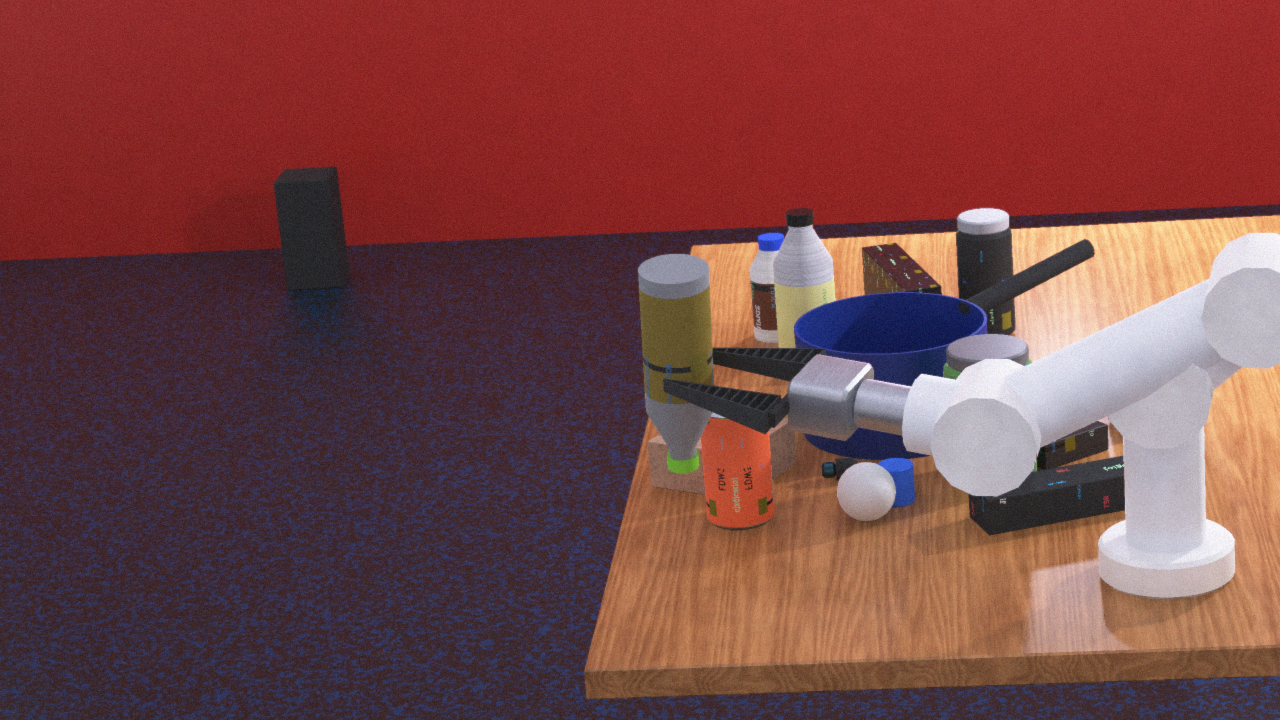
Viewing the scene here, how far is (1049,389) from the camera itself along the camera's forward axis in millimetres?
2476

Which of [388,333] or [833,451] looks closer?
[833,451]

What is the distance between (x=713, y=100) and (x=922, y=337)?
2.771m

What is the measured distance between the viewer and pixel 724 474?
2.751 metres

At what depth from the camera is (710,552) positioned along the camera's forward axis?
2.727 metres

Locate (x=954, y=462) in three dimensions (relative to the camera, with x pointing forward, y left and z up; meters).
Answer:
(2.482, -0.273, -0.089)

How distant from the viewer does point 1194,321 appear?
246.0cm

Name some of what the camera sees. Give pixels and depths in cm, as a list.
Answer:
- can (736,475): 274.9 cm
- bottle (676,349): 260.1 cm

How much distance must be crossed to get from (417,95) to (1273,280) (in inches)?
141.85

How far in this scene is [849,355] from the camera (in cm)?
288.6

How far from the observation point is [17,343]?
553.4 centimetres

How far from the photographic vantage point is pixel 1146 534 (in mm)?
2552

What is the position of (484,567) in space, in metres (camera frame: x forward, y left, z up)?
(4.300, 0.234, -0.312)

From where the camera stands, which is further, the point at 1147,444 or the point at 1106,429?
the point at 1106,429

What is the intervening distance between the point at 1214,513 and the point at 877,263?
625 millimetres

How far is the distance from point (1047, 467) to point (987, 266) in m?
0.407

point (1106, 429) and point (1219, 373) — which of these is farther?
point (1106, 429)

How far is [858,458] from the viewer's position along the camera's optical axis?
2.925 metres
